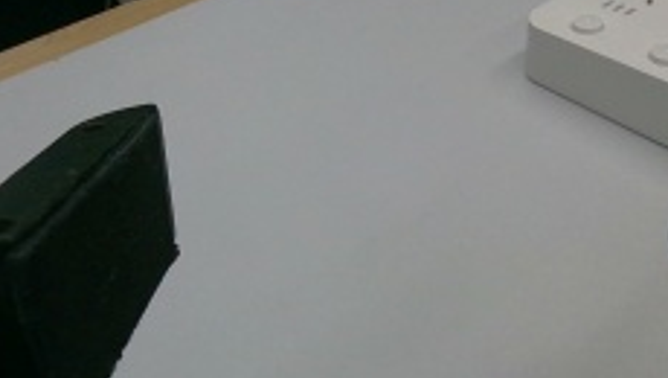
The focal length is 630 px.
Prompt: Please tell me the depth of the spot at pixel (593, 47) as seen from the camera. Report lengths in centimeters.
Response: 27.5 cm

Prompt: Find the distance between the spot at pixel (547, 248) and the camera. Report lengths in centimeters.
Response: 23.8 cm

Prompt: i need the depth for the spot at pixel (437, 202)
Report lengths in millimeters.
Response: 269 mm

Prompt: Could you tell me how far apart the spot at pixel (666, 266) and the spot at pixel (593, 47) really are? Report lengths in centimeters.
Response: 10.7 cm

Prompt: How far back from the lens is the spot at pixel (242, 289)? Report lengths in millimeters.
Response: 255 mm

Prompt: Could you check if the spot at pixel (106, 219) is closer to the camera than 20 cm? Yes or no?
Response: yes

